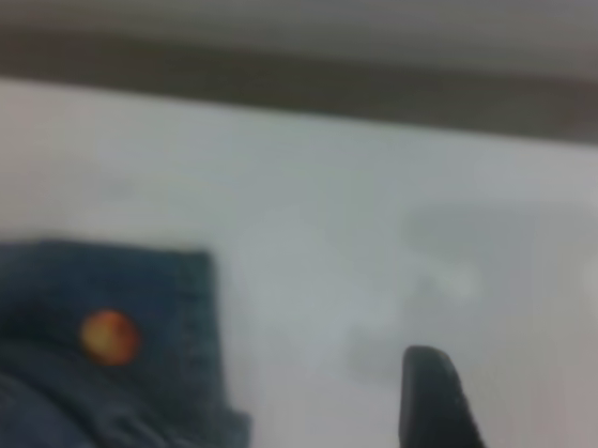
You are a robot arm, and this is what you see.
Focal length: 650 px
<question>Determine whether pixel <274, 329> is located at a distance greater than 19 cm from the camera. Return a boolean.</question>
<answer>true</answer>
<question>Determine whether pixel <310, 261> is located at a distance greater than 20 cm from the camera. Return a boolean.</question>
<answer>true</answer>
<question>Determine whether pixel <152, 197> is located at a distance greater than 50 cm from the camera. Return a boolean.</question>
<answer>false</answer>
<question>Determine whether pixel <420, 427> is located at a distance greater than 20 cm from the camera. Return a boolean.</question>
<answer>false</answer>
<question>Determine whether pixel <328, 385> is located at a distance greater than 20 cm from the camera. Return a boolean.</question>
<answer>true</answer>
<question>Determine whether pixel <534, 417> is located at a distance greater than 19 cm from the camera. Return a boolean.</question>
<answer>true</answer>
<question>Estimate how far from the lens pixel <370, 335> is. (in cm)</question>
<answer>Depth: 37.1 cm.</answer>
